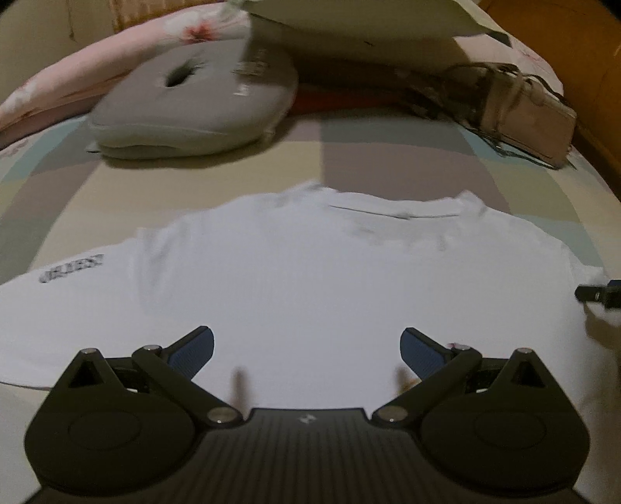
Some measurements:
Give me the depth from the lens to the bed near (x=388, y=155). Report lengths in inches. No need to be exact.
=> 14 inches
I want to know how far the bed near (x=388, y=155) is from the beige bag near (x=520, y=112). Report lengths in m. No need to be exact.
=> 0.31 metres
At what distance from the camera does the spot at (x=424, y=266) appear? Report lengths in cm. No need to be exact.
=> 23 centimetres
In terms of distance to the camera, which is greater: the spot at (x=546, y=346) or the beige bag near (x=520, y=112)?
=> The beige bag near (x=520, y=112)
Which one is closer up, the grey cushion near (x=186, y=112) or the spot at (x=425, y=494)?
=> The spot at (x=425, y=494)
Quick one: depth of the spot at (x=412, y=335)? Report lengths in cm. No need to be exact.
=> 13 centimetres
